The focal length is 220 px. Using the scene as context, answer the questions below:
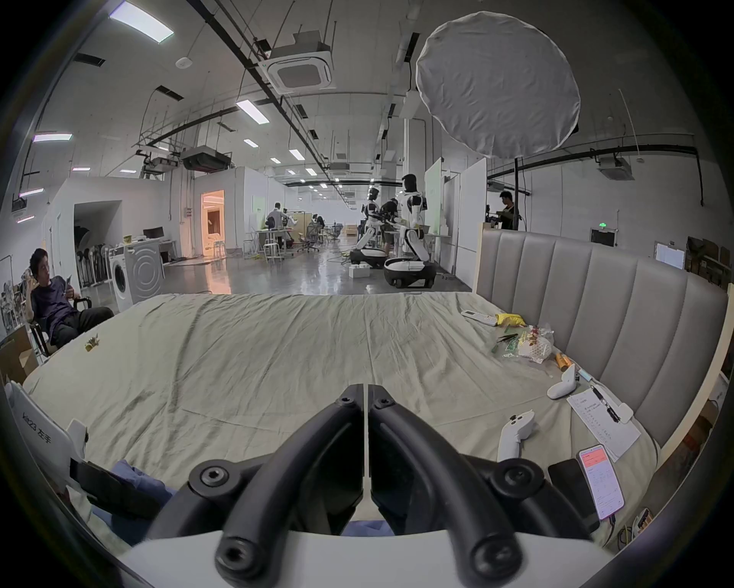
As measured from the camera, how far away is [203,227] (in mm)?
5589

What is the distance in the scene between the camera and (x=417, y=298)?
1.00 metres

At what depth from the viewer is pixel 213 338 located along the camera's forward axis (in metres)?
0.57

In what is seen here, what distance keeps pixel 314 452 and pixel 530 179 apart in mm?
8468

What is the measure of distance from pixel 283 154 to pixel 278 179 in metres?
0.93

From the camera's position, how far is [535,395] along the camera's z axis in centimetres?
36.1

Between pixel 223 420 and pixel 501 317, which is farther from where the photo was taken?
pixel 501 317

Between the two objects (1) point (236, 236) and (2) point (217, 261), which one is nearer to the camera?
(2) point (217, 261)

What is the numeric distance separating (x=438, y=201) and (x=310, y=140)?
5407 mm

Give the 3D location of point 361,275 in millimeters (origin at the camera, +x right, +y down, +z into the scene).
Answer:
(-96, -305, 3465)

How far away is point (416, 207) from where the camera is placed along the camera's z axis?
2576mm

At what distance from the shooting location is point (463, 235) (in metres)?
2.98

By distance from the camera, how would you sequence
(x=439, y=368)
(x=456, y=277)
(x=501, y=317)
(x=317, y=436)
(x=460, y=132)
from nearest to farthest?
(x=317, y=436) → (x=439, y=368) → (x=501, y=317) → (x=460, y=132) → (x=456, y=277)

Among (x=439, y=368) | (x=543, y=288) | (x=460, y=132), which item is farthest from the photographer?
(x=460, y=132)

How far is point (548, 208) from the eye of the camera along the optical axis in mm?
4688

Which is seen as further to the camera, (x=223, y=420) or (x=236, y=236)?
(x=236, y=236)

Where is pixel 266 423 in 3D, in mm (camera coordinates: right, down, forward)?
(-180, 230, 318)

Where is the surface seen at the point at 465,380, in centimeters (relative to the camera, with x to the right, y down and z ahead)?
(22.4, 19.7, 44.1)

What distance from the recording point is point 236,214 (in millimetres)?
5698

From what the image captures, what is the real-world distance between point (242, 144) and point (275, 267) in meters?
5.16

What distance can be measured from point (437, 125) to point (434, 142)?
59.7 cm

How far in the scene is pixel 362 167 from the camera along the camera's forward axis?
686.8 cm

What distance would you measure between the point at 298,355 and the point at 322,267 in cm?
394.9
